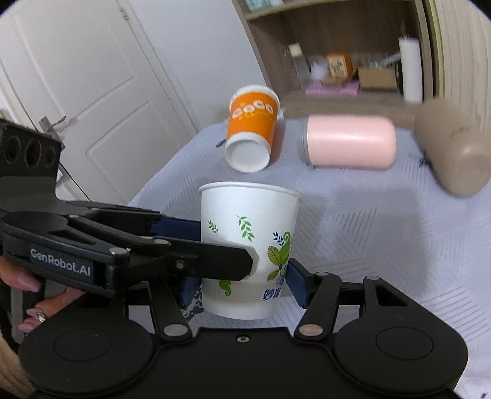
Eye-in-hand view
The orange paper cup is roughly 2.6 inches across.
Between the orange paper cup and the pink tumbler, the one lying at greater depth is the orange paper cup.
